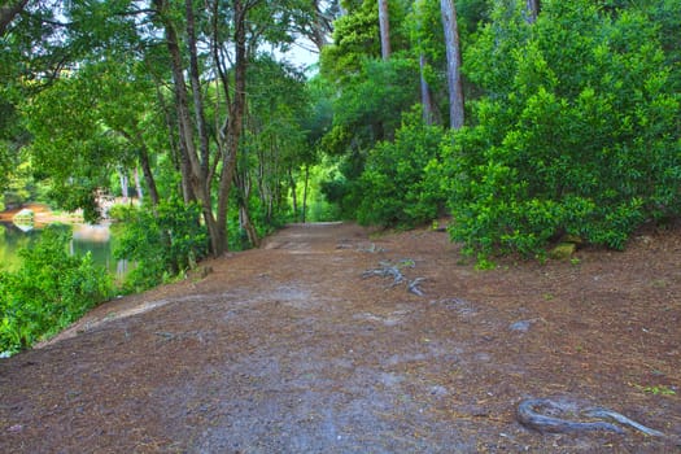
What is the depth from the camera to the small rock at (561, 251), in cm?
605.1
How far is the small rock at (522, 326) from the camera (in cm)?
409.0
